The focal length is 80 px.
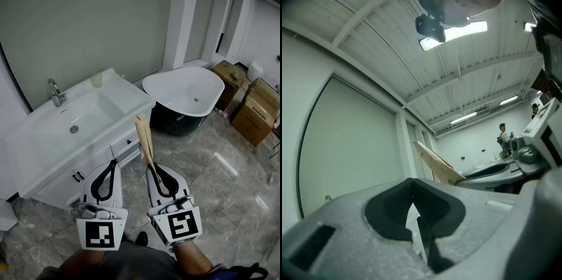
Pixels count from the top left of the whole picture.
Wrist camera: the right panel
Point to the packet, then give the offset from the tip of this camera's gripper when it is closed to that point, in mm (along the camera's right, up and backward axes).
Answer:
(437, 161), offset (34, 11, -50)

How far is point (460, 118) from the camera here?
125.85 inches

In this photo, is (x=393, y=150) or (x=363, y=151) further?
(x=393, y=150)

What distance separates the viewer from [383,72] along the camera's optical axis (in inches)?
46.58

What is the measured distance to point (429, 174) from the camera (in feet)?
7.671

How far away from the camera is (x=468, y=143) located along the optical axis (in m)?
4.187

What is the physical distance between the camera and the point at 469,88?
2.122 m

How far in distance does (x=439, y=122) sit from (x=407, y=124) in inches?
59.37

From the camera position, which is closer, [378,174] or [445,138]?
[378,174]

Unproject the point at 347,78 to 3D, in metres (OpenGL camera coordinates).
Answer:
(-1.064, 0.910, -0.752)

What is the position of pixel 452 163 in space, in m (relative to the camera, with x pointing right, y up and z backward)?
(1.653, -1.229, -4.233)

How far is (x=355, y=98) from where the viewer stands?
937mm

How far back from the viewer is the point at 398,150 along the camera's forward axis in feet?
5.318

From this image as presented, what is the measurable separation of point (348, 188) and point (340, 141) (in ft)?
1.642

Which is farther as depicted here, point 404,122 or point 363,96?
point 404,122

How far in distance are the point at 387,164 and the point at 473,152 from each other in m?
4.296

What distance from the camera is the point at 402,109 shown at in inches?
78.03

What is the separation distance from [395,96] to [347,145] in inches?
53.33
